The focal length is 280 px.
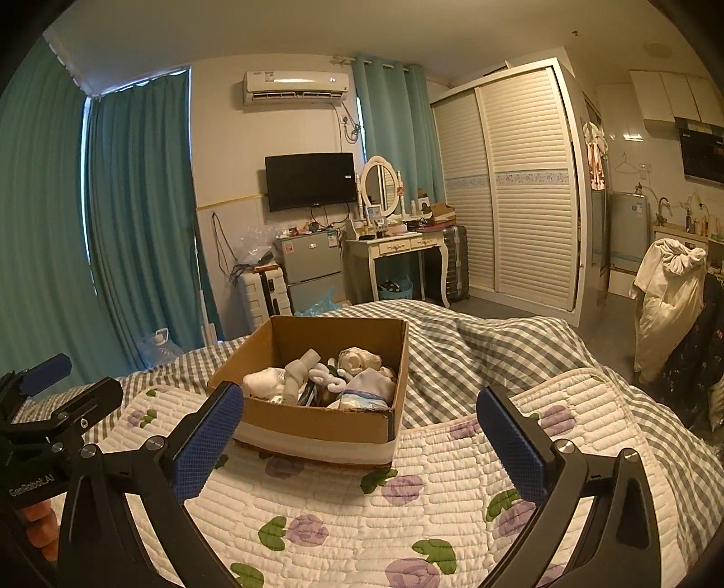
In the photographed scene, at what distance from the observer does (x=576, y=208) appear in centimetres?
145.2

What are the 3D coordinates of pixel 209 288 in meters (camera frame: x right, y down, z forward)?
(-1.141, -0.111, 1.882)

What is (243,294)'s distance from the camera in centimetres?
172.4

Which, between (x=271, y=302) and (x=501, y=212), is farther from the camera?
(x=501, y=212)

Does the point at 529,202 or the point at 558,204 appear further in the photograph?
the point at 529,202

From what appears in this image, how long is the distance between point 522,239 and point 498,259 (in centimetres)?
33.0

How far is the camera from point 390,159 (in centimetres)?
225.7

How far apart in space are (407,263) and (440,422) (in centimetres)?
228.3

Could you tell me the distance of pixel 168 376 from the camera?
16.61 inches

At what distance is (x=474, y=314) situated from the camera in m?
2.201

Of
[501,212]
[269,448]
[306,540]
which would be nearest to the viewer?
[306,540]

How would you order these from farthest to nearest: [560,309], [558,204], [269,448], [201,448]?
[560,309]
[558,204]
[269,448]
[201,448]

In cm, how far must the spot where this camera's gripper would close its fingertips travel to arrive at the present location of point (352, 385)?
22.7

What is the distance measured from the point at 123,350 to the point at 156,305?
0.468m

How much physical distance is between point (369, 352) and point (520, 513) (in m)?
0.294

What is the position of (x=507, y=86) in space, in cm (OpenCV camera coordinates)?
(117.0, -174.3, 149.6)

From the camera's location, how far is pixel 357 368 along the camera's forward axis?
0.387m

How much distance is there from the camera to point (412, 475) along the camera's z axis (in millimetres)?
275

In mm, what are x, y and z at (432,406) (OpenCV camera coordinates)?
(103, 149, 375)

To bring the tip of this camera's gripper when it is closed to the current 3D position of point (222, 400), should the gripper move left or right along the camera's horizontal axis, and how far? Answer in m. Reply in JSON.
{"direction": "left", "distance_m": 0.053}

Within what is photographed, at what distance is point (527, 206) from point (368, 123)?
5.004 feet

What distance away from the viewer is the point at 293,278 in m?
1.785

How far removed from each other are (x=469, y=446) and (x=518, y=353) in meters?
0.147

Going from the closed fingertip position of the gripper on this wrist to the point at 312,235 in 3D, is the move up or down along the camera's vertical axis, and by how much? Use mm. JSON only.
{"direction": "up", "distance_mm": 490}

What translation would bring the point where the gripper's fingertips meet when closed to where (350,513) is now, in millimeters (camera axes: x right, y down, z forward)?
(-13, 186, 105)

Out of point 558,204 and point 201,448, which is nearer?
point 201,448

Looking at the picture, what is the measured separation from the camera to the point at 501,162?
189.7 centimetres
